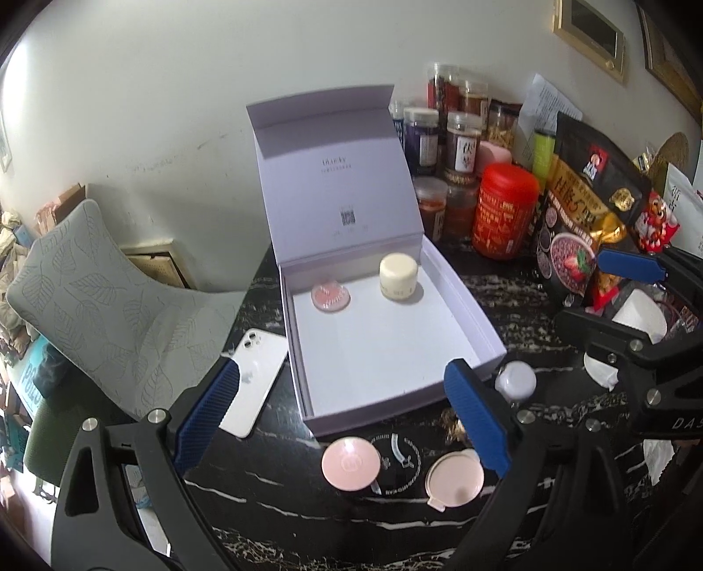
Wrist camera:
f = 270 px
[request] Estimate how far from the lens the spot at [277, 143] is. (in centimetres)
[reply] 36.6 cm
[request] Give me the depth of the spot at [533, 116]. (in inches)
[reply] 14.3 in
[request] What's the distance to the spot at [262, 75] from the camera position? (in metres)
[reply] 0.414 m
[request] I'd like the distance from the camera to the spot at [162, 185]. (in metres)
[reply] 0.616 m
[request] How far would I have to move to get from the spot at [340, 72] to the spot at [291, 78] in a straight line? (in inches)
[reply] 3.8 in
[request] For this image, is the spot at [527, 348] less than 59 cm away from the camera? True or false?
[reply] true
